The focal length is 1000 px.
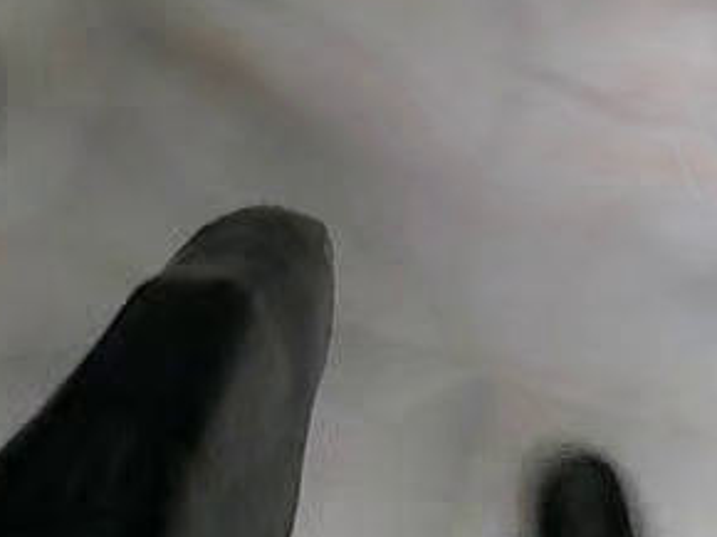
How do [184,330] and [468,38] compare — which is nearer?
[184,330]

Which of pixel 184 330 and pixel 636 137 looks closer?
pixel 184 330

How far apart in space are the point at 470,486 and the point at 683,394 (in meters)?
0.14

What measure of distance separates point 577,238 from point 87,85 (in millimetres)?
402

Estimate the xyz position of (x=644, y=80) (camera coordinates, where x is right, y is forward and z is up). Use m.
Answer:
(0.170, 0.574, 0.112)

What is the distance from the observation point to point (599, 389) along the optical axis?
603 mm

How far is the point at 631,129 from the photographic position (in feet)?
1.90

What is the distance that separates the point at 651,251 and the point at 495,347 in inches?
4.39

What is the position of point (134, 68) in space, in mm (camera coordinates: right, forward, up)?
(-167, 757, 151)

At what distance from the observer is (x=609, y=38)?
57.8 cm

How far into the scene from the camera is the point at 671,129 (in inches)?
22.58

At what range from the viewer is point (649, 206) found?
584 millimetres

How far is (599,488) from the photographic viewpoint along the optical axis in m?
0.61

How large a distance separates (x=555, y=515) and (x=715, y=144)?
9.25 inches

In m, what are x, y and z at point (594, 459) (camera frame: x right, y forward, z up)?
(0.142, 0.604, -0.113)

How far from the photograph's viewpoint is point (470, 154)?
61.4 centimetres

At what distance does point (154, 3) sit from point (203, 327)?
69.8 centimetres

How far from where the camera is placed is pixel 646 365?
59.9cm

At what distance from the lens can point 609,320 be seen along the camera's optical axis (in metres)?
0.60

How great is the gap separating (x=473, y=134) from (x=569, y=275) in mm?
105
